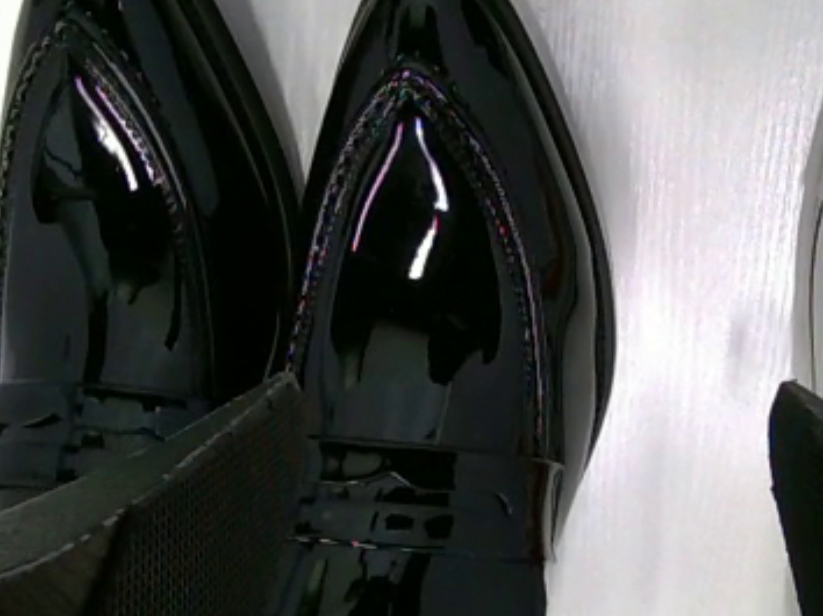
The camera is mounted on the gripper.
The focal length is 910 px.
If this photo were flipped horizontally, would the black loafers at <266, 263> appear on the right or left side of the gripper?
Answer: right
If the camera were level and pointing due south, would the black loafers at <266, 263> be toward the west or east?
Answer: east
